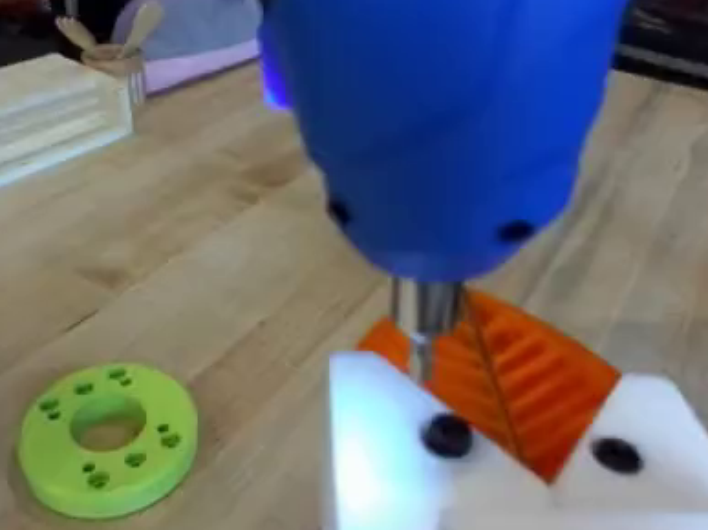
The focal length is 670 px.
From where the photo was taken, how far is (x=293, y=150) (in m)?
0.642

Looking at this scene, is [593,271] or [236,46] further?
[236,46]

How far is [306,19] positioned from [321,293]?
0.386 meters

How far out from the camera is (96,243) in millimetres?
488

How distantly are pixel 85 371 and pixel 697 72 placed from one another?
157.9cm

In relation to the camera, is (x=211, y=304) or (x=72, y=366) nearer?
(x=72, y=366)

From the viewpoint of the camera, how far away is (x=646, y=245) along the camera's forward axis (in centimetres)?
55.2

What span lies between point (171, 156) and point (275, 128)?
0.118 m

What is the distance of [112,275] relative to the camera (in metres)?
0.459

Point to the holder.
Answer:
(518, 488)

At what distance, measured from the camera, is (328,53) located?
82 mm

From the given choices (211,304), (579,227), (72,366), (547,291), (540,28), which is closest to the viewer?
(540,28)

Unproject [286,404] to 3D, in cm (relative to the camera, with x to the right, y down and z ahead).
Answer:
(-3.9, 8.0, 37.7)

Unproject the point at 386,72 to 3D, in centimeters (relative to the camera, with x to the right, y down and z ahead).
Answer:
(0.4, -2.3, 8.0)

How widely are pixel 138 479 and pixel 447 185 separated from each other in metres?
0.267

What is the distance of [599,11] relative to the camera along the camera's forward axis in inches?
3.16

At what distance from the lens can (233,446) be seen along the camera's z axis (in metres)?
0.349

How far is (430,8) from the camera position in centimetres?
7.4
